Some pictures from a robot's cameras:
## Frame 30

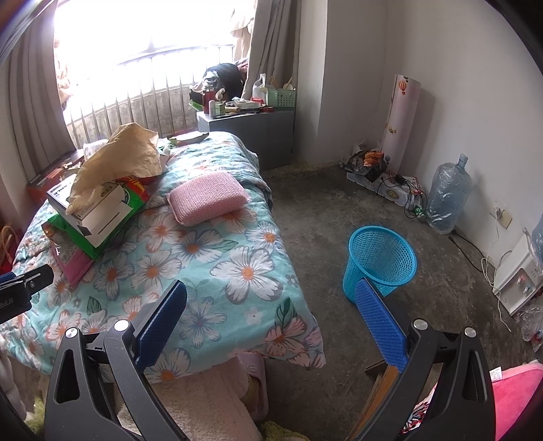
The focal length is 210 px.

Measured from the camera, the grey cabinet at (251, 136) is 47 inches away.
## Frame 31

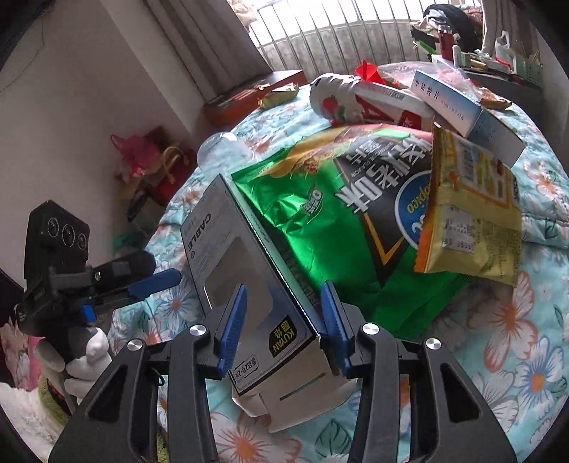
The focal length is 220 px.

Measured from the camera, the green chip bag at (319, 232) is 5 inches away.
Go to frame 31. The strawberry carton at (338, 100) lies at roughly 8 inches from the camera.
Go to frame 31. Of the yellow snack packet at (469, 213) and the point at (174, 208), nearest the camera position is the yellow snack packet at (469, 213).
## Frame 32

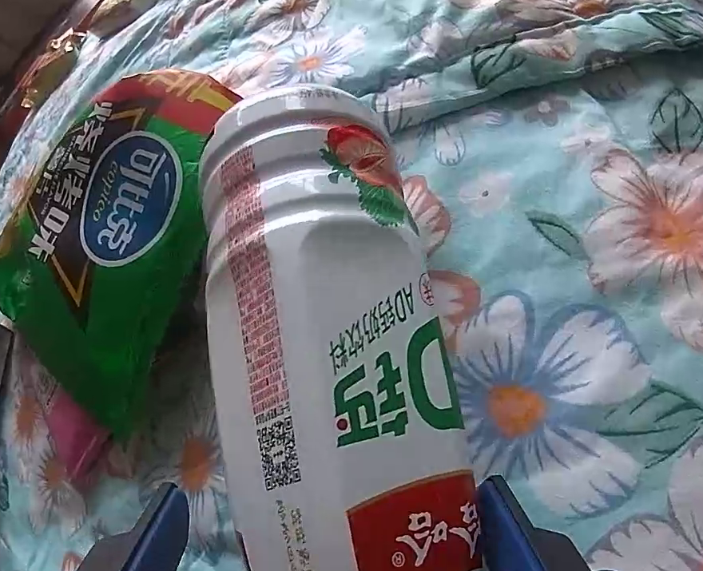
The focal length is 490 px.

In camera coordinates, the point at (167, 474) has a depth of 7 inches.
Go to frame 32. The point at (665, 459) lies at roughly 4 inches from the camera.
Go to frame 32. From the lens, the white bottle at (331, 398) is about 3 inches away.
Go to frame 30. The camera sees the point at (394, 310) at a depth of 3 inches.
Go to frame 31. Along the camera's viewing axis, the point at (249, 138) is 13 inches out.
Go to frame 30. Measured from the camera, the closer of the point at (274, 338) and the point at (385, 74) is the point at (274, 338).
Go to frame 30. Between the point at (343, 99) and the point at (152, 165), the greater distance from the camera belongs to the point at (343, 99).
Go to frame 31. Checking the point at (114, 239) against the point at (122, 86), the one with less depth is the point at (122, 86).
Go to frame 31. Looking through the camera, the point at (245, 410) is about 4 inches away.
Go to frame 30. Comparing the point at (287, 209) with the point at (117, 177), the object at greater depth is the point at (287, 209).
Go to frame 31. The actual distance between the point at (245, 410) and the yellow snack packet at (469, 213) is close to 7 inches.
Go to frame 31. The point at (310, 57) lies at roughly 65 inches from the camera.
